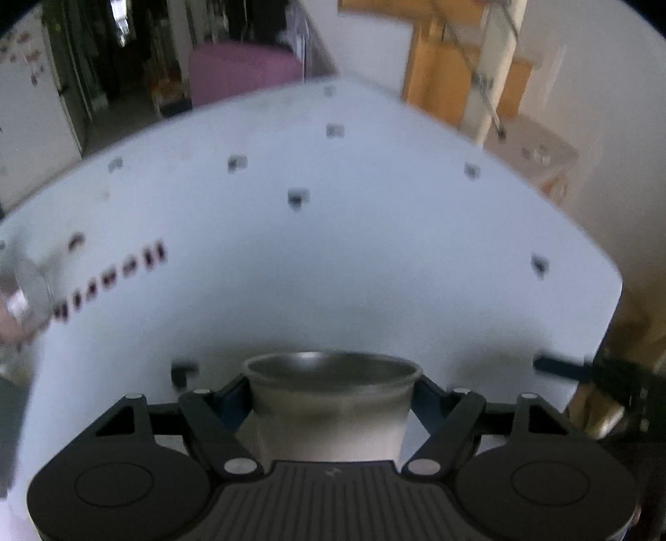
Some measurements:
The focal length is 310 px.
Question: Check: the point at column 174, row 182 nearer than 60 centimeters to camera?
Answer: yep

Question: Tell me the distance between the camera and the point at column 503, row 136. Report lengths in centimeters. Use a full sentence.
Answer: The point at column 503, row 136 has a depth from the camera of 39.0 centimeters.

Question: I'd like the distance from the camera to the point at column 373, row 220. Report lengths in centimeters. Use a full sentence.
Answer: In camera coordinates, the point at column 373, row 220 has a depth of 29.7 centimeters.

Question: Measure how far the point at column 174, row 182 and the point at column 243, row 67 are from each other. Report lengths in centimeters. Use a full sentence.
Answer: distance from the point at column 174, row 182 to the point at column 243, row 67 is roughly 58.3 centimeters

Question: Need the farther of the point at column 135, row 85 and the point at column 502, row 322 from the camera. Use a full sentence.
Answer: Between the point at column 135, row 85 and the point at column 502, row 322, the one lying at greater depth is the point at column 135, row 85.

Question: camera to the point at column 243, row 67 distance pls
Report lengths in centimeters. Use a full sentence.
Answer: The point at column 243, row 67 has a depth from the camera of 63.4 centimeters.

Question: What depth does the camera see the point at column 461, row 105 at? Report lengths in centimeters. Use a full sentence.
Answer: The point at column 461, row 105 is at a depth of 56.0 centimeters.

